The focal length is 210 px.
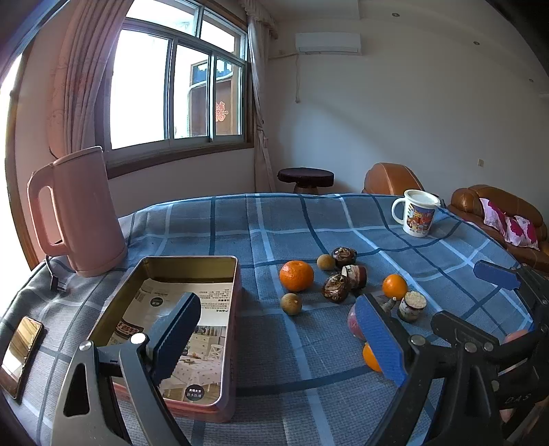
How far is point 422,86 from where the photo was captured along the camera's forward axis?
5.201 feet

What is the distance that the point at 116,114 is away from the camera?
0.81 m

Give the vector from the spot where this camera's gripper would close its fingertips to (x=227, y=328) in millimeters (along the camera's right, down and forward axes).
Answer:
(-42, 46, 38)

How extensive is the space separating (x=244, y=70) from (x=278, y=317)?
2.60 meters

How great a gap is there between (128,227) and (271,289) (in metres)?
0.38

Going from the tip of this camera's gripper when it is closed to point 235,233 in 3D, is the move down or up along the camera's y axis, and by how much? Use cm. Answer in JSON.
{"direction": "up", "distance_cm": 4.2}

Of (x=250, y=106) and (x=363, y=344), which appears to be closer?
(x=363, y=344)

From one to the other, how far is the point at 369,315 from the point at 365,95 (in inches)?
106.55

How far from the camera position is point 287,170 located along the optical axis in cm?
229.4

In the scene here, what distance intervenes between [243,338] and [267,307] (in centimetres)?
5.7

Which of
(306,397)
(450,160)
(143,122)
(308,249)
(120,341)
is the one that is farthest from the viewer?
(450,160)

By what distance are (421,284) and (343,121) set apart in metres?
2.47

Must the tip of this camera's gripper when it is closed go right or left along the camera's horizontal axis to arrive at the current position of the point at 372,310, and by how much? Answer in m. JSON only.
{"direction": "right", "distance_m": 0.048}

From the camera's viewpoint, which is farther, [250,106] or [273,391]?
[250,106]

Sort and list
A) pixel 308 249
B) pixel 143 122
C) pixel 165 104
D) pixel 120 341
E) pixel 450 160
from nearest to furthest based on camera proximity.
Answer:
pixel 120 341 < pixel 308 249 < pixel 143 122 < pixel 165 104 < pixel 450 160

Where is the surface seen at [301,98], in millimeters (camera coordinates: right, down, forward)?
(308, -1714, 2207)

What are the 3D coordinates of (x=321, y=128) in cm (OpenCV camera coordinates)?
(55.3, -132.7, 231.1)

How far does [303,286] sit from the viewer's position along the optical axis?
0.28 m

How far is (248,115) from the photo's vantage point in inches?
84.91

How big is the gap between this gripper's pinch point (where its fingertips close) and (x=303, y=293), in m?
0.16

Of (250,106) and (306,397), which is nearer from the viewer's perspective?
(306,397)

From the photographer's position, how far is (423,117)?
177.1 centimetres

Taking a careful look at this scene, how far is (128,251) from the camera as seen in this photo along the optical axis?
366mm

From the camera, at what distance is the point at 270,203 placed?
47.8 cm

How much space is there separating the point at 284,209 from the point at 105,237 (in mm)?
388

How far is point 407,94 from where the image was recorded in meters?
1.72

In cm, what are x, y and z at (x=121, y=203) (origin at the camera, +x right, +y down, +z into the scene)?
(-88.3, -19.0, 95.8)
